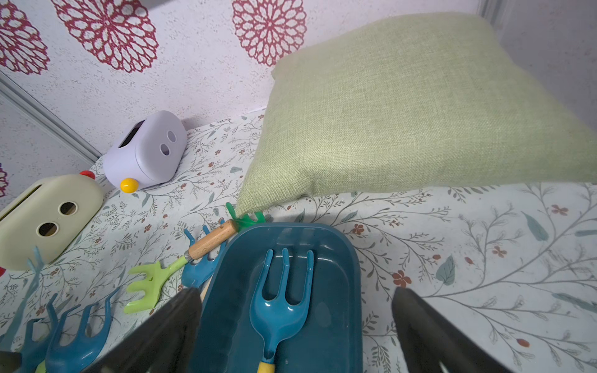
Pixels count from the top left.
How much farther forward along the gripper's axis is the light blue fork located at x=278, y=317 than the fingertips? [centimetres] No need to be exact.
Roughly 9cm.
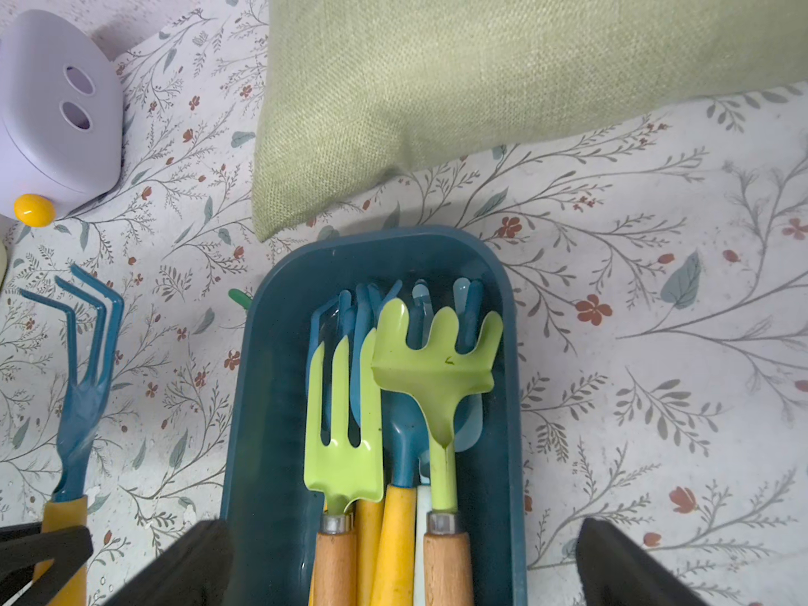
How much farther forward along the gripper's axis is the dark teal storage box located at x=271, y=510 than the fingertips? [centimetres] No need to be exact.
Roughly 10cm.
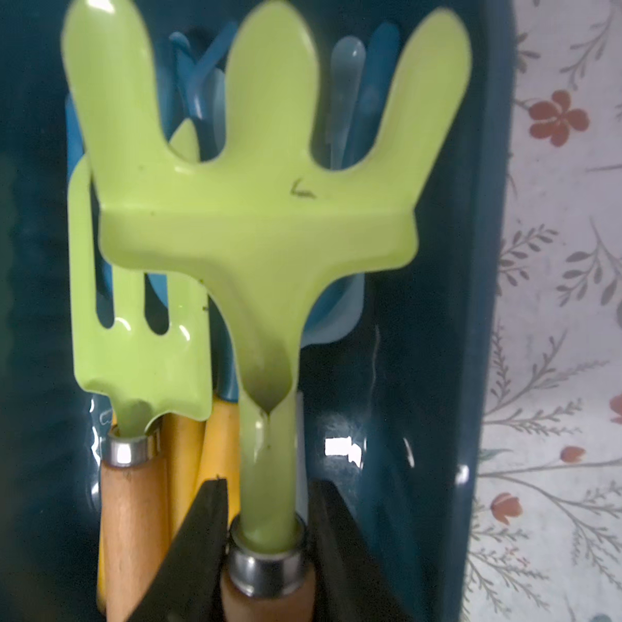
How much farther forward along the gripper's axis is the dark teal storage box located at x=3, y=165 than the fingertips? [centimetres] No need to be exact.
Roughly 7cm.
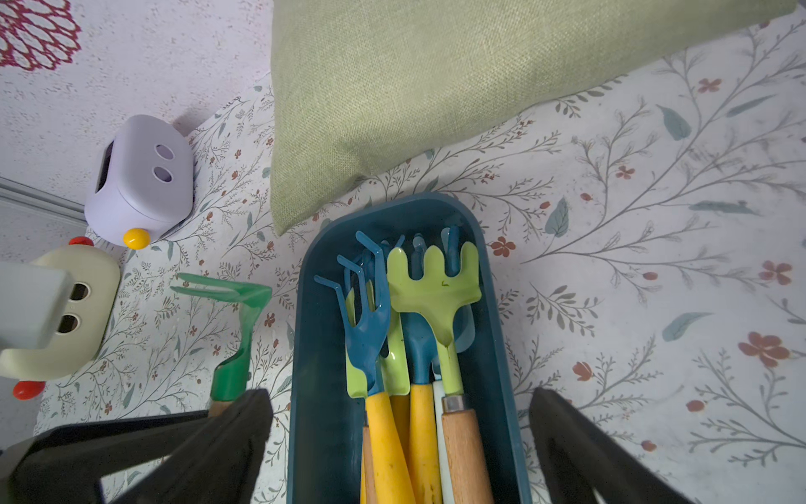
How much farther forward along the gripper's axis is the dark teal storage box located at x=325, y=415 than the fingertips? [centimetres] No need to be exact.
Roughly 9cm.
